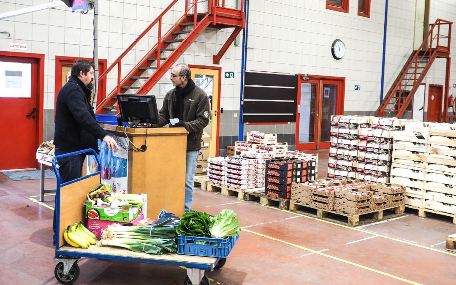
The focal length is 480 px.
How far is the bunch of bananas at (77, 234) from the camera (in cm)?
445.7
